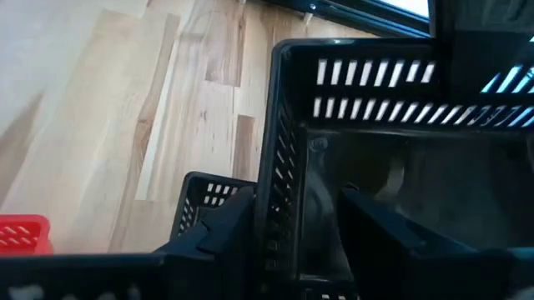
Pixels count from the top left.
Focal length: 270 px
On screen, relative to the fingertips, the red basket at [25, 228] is lower.
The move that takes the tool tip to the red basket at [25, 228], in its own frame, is 170 millimetres left, 52 millimetres down and 49 millimetres forward.
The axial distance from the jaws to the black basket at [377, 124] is 61 millimetres.
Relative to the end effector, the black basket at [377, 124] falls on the right.
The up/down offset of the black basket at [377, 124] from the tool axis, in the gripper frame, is 14 millimetres up.
